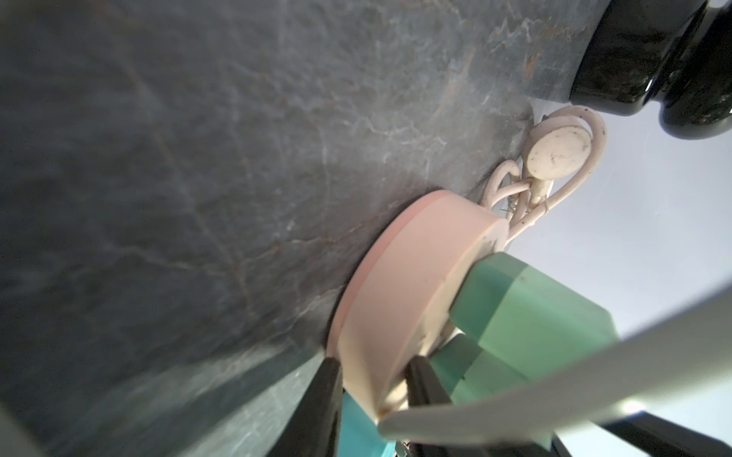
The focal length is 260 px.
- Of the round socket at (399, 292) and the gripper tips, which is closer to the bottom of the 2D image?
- The gripper tips are nearer the bottom of the 2D image than the round socket at (399, 292).
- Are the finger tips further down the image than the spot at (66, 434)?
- No.
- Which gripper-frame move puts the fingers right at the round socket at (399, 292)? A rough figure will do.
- 10 mm right, 33 mm up and 2 mm forward, gripper frame.
